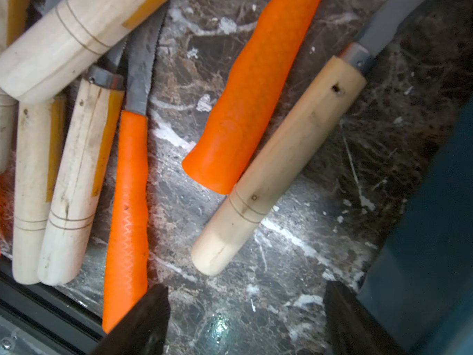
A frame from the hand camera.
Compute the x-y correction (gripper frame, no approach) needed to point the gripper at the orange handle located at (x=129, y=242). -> left: 7.7 centimeters, down: 2.1 centimeters
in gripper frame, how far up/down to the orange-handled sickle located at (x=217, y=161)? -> up: 3.4 centimeters
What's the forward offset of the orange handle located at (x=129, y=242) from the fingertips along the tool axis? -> 4.9 centimeters
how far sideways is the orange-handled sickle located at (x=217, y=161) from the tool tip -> left: 1.7 centimeters
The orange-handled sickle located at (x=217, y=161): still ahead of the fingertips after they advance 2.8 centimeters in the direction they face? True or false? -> true
